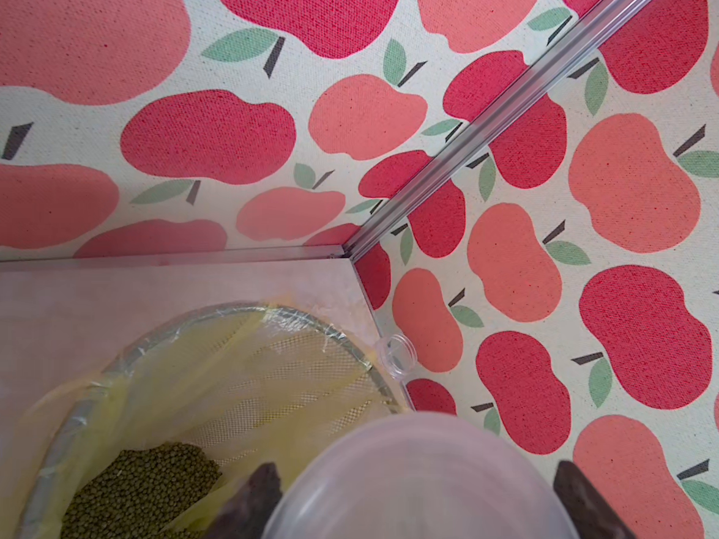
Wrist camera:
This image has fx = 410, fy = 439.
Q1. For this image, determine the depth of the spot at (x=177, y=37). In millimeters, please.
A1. Depth: 360 mm.

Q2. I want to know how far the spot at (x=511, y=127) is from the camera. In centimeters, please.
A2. Roughly 63 cm.

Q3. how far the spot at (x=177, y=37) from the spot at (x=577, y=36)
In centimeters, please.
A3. Roughly 51 cm in a straight line.

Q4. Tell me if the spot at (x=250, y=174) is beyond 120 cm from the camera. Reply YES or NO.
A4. NO.

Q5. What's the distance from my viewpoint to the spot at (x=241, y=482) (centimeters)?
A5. Approximately 40 cm.

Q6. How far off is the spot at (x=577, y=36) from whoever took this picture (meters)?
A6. Depth: 0.54 m.

